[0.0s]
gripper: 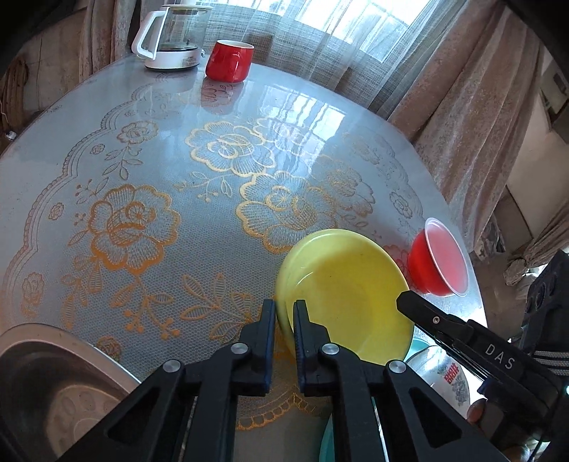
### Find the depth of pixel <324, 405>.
0.142 meters

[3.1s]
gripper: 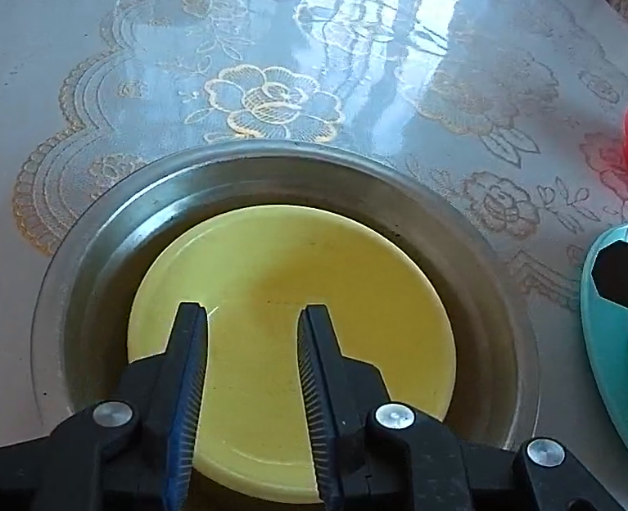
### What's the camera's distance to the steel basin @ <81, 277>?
0.157 meters

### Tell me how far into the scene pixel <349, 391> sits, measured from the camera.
0.094 meters

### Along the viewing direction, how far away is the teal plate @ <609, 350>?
0.236 meters

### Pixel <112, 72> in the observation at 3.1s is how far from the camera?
0.304 meters

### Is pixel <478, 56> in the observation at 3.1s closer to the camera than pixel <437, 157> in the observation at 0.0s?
Yes

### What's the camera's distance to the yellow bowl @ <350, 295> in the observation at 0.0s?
0.176 meters

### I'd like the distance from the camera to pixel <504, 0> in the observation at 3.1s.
0.563 meters

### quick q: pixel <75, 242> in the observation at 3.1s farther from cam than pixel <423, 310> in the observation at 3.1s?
No

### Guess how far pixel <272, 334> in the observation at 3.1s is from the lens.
0.211 meters

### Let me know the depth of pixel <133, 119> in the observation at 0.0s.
0.209 meters

